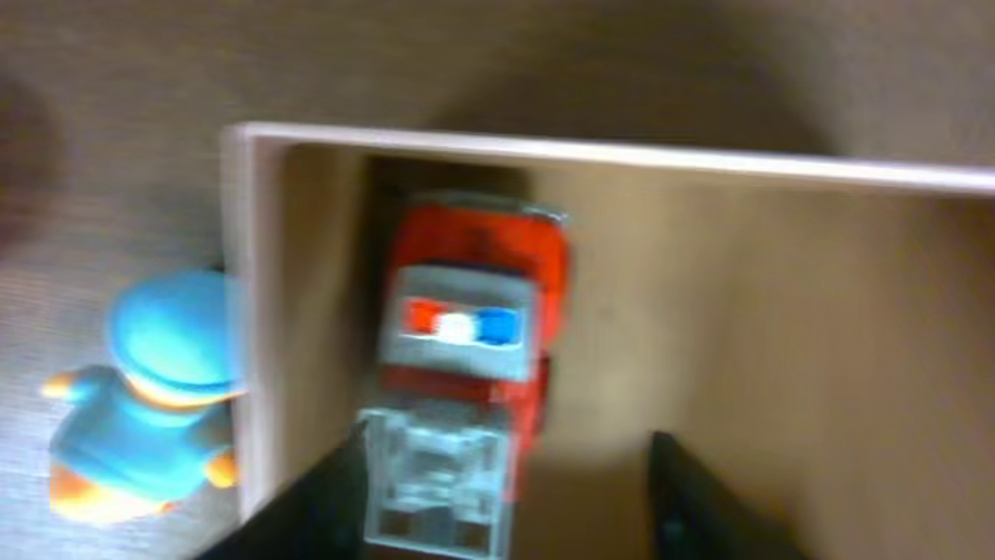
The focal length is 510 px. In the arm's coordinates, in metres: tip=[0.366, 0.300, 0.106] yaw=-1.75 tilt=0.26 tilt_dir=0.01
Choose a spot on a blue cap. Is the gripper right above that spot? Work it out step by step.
Blue cap: at (167, 321)
Where the gripper would land: (501, 382)
Gap right in the image ≈ -0.115 m
Gap up in the image ≈ 0.007 m
Image right, in the arm's axes = (cos(yaw), sin(yaw)) = (cos(-1.75), sin(-1.75)) = (-0.178, -0.984)
Image up, in the arm's axes = (-sin(yaw), cos(yaw)) = (0.984, -0.178)
Move = gap right * image right + gap up * image up = -0.115 * (-0.178, -0.984) + 0.007 * (0.984, -0.178) = (0.027, 0.112) m
Target = tip + move = (0.366, 0.300) + (0.027, 0.112) = (0.393, 0.412) m
Length of the move = sqrt(0.027^2 + 0.112^2) = 0.115 m
Lined up (within 0.02 m)? 0.115 >= 0.02, so no
